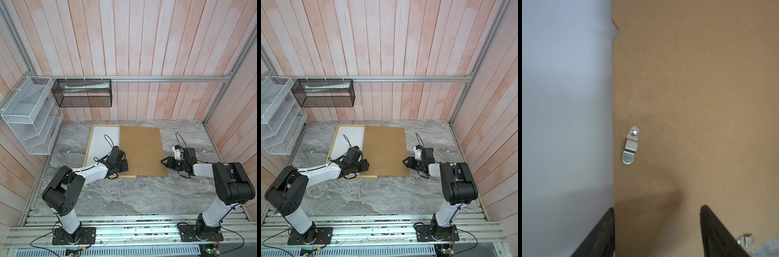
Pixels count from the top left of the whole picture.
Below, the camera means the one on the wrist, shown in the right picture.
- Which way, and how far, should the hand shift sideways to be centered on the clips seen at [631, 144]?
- left: 0.017 meters
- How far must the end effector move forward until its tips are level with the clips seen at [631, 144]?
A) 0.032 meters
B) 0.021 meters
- B
